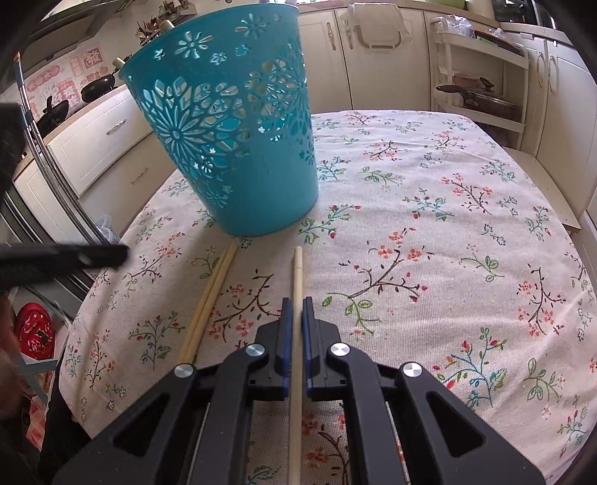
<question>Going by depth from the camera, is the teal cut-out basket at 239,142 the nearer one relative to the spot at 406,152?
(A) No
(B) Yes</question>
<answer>(B)</answer>
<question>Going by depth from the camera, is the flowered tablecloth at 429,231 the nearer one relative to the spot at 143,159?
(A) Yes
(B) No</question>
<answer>(A)</answer>
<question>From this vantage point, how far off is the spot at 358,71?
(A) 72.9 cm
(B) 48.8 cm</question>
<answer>(A)</answer>
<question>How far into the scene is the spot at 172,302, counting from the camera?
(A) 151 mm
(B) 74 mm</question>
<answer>(A)</answer>
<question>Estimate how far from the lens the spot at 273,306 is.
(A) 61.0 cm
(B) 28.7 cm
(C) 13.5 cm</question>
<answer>(C)</answer>
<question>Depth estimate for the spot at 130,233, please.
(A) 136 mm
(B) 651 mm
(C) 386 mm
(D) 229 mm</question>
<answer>(D)</answer>
